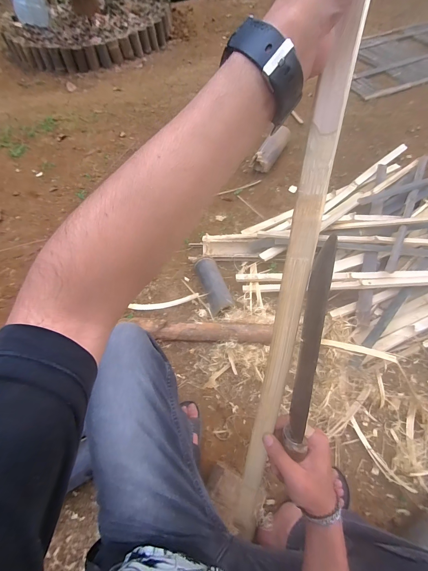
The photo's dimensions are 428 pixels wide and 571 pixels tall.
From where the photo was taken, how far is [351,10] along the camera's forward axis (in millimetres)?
194

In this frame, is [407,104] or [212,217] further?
[407,104]

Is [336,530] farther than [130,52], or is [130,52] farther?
[130,52]

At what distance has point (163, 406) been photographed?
1.567 ft

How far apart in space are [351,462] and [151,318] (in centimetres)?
72.4

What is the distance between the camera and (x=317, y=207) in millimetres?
243

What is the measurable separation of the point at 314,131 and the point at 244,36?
91 mm

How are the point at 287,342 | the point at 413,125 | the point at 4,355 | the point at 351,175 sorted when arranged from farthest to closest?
the point at 413,125
the point at 351,175
the point at 287,342
the point at 4,355

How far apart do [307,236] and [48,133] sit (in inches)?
70.64

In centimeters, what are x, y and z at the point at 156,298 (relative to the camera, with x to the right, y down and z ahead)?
(-22.3, 5.0, 102.1)

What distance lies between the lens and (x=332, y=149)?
22.5 cm

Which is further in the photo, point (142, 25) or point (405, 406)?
point (142, 25)

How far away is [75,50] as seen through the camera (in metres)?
1.995

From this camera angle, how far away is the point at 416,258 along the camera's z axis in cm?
97.4

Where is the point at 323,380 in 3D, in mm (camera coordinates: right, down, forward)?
(326, 281, 785)

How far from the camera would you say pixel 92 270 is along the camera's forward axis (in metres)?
0.174

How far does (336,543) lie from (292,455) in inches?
4.08

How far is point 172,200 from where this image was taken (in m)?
0.184

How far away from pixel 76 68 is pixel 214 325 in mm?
2400

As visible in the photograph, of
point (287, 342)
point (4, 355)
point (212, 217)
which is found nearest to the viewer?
point (4, 355)

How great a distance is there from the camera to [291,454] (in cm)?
31.4

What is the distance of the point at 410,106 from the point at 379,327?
1.702m

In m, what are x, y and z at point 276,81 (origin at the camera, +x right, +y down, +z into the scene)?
(0.042, -0.136, 0.176)
